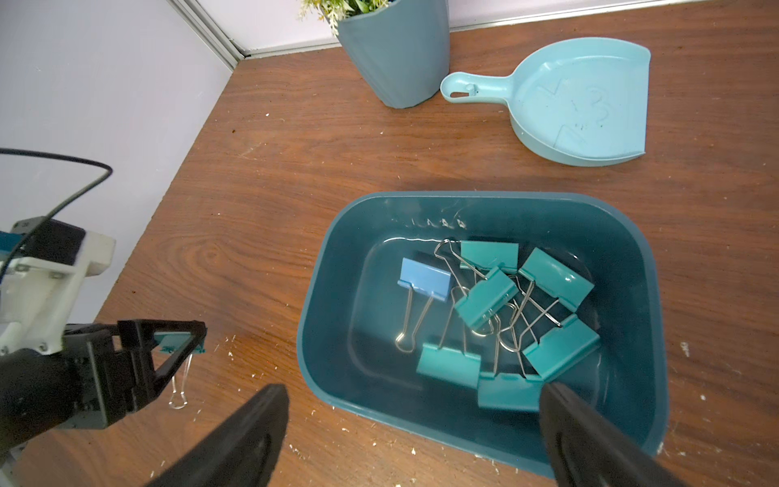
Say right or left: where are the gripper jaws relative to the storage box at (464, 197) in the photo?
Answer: Left
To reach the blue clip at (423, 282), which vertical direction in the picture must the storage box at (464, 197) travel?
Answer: Down
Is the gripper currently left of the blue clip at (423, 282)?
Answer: Yes
